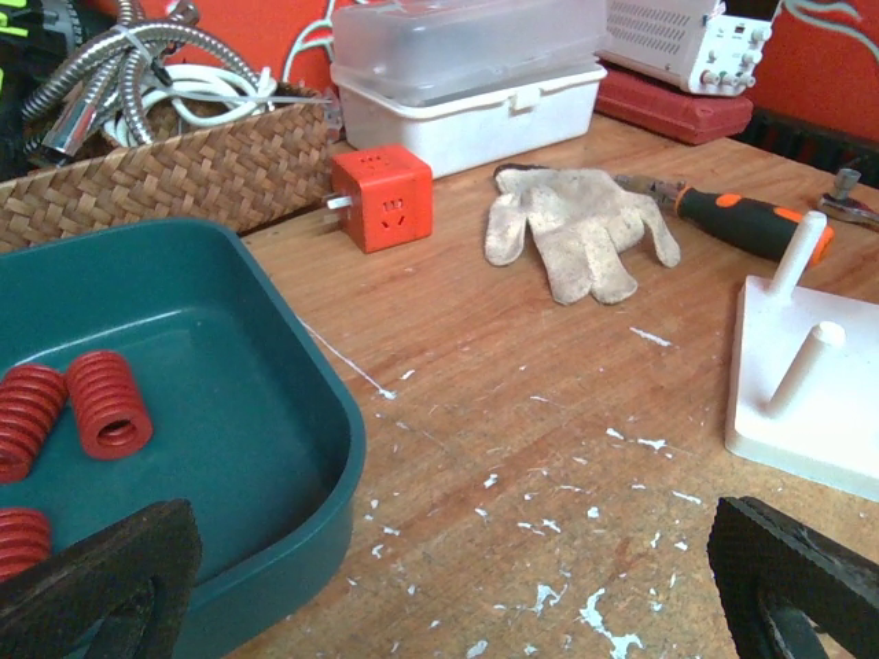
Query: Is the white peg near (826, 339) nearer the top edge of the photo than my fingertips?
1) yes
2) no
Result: 1
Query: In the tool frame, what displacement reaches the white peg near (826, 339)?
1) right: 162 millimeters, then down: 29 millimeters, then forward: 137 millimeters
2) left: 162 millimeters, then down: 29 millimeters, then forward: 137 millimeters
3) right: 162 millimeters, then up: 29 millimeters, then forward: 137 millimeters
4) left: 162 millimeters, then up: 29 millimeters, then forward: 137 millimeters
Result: 1
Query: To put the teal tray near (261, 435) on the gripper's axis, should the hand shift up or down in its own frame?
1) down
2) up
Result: 1
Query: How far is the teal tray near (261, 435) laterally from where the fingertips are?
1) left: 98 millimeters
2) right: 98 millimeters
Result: 1
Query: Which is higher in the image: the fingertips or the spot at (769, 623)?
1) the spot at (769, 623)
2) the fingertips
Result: 2
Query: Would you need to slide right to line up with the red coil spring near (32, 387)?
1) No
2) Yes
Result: 1
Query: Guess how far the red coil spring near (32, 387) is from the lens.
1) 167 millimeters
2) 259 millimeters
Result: 2
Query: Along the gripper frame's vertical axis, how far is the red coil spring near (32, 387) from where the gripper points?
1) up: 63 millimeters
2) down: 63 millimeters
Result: 2
